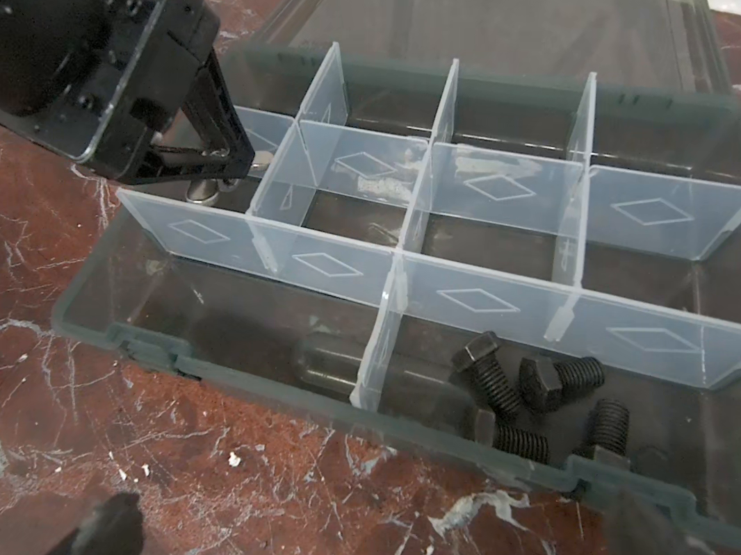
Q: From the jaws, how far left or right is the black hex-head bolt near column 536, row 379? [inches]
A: About 2.9 in to the right, I think.
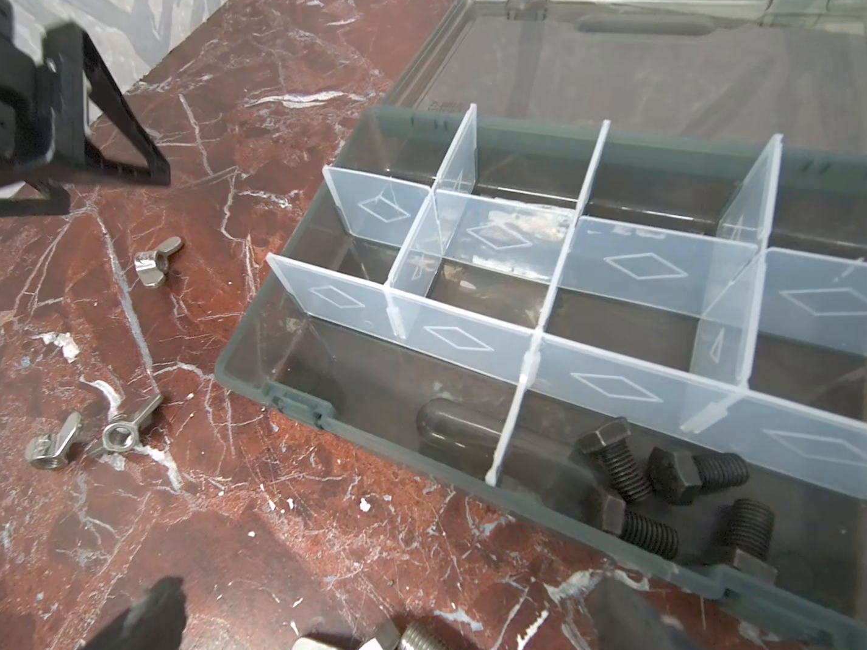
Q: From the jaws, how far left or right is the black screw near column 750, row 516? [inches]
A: About 6.0 in to the right, I think.
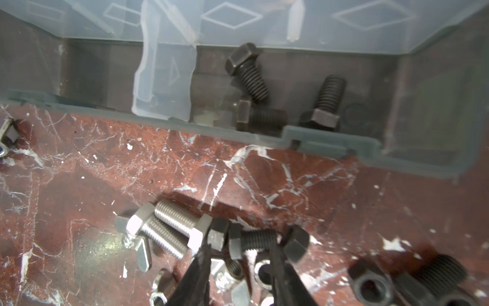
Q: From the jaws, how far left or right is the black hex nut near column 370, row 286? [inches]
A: About 3.5 in to the right, I think.
